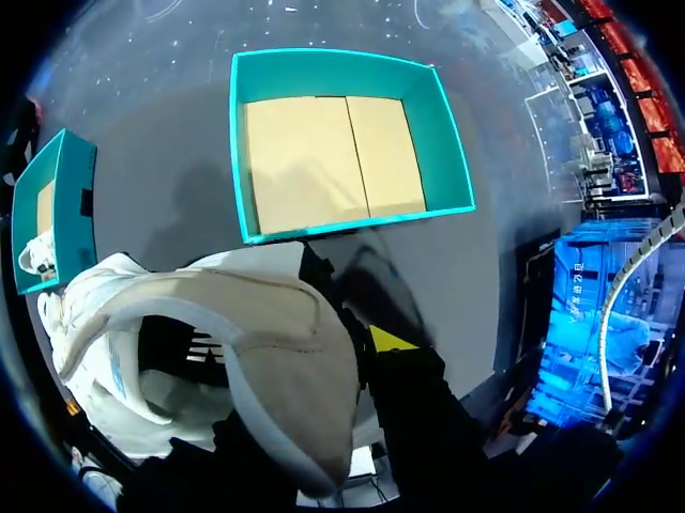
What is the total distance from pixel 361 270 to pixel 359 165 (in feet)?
0.679

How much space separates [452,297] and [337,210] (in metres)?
0.357

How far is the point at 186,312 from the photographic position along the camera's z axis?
0.215 ft

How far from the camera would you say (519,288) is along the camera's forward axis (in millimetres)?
1799

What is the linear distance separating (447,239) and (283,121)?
1.462 feet

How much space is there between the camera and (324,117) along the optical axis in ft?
1.312

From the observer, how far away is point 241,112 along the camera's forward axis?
0.296 m

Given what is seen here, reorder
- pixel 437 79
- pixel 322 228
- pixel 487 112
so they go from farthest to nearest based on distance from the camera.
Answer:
pixel 487 112 → pixel 437 79 → pixel 322 228

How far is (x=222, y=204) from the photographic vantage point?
0.355 m

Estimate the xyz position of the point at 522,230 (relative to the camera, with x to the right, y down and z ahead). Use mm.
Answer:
(1781, -160, 1797)

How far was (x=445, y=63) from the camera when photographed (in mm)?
1492

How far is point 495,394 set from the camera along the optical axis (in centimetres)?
182.3

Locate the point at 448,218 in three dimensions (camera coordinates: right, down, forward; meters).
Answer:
(0.245, -0.066, 0.506)

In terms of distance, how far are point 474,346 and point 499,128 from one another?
7.288ft

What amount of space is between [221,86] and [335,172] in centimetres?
32.3

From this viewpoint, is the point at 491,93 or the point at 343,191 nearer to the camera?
the point at 343,191

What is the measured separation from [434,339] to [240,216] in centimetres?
50.6

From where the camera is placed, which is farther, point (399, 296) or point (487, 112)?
point (487, 112)

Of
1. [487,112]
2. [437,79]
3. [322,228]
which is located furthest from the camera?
[487,112]

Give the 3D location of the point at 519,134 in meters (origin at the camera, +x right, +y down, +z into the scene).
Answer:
(2.032, -1.321, 1.854)

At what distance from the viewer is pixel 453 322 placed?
0.523m

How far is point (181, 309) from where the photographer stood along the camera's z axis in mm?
66

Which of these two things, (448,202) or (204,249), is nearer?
(204,249)
